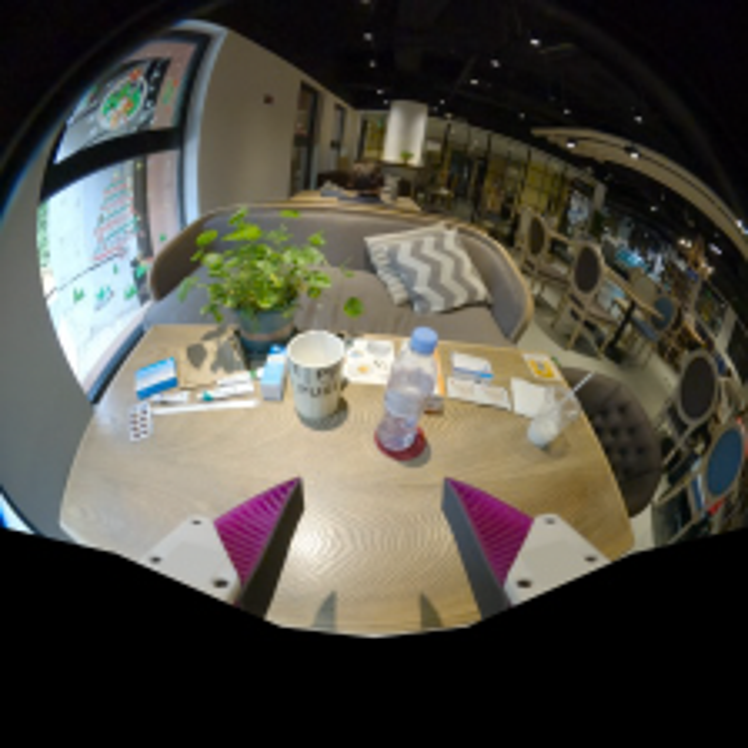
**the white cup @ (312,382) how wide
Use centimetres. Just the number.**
7.1

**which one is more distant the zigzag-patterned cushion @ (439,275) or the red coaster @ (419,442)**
zigzag-patterned cushion

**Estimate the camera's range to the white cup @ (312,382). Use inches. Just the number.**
17.0

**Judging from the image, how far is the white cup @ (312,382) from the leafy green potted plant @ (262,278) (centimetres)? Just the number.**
21.8

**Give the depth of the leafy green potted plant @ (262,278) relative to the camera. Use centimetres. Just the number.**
47.8

